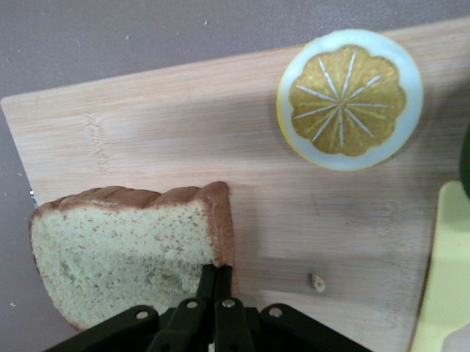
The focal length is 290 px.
To fit around the lemon slice at (x=349, y=92), the fingers should spread 59 mm.
